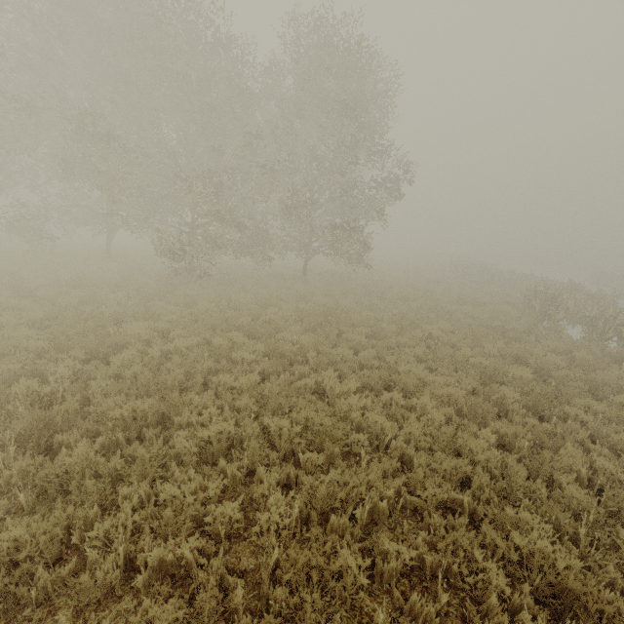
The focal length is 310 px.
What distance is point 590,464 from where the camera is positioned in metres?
5.64

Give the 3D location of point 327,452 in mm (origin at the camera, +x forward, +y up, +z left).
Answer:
(5266, -2378, -255)

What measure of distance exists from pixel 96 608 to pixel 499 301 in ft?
73.6

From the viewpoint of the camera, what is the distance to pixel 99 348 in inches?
318

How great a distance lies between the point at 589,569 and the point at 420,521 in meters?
2.08

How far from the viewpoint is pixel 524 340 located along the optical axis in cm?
1149

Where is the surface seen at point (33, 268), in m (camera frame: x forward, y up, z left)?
(16.38, 2.28, 14.61)

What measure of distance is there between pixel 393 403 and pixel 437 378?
1.90 meters

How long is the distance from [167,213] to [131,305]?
33.1 feet

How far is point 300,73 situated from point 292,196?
5.98 meters

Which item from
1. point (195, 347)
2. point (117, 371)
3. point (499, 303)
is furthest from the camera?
point (499, 303)

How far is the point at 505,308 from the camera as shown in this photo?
1750cm

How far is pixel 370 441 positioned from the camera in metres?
6.04

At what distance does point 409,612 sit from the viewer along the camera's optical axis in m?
3.23

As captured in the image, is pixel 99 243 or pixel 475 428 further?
pixel 99 243

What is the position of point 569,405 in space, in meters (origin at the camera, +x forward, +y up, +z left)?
(7.05, -2.11, -5.83)

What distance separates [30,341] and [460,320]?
15.3m

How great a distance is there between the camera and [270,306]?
13.8m

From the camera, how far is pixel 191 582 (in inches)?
135

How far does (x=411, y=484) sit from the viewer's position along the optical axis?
15.9 ft

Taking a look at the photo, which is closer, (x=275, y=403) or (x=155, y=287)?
(x=275, y=403)

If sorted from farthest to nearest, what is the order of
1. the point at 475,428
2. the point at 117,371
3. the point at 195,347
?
the point at 195,347 > the point at 117,371 > the point at 475,428

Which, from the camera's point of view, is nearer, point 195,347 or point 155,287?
point 195,347
